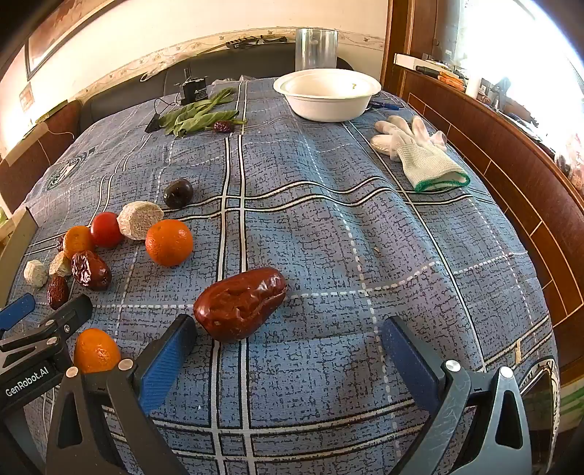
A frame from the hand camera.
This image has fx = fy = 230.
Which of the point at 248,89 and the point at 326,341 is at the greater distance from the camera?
the point at 248,89
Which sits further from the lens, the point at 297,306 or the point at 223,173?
the point at 223,173
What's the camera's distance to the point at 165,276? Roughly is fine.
0.13 m
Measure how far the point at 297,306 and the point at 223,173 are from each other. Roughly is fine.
0.14 m
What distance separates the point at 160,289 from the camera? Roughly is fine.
0.12 m
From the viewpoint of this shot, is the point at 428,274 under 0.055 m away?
no
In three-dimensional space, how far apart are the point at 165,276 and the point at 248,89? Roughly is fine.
0.46 m
